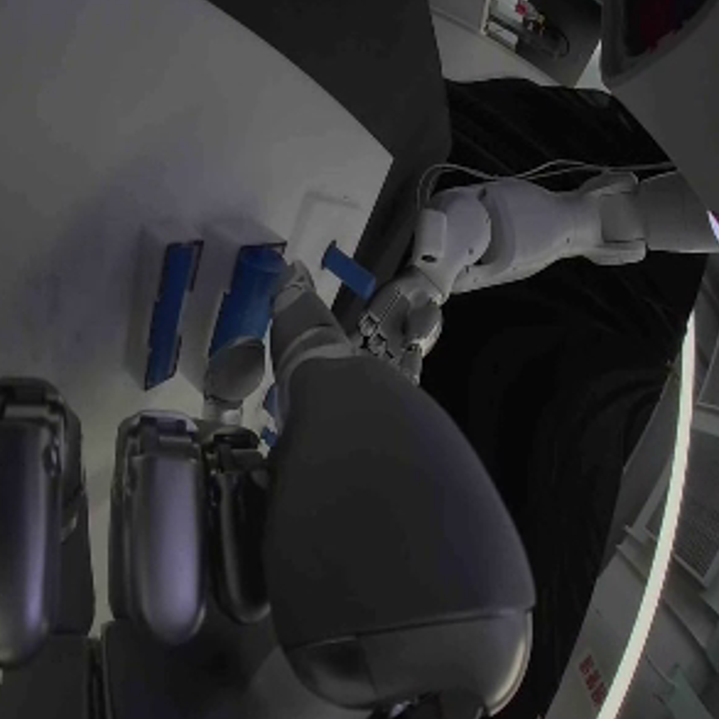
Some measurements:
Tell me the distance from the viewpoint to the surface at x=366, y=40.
About 178 millimeters
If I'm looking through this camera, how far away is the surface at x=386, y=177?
About 351 millimeters
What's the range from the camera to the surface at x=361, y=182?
About 284 millimeters
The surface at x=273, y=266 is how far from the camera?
About 144 millimeters
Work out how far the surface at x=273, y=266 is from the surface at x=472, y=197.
About 408 millimeters
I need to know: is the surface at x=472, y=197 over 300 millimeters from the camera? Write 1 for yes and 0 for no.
1
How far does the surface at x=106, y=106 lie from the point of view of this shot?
About 63 millimeters
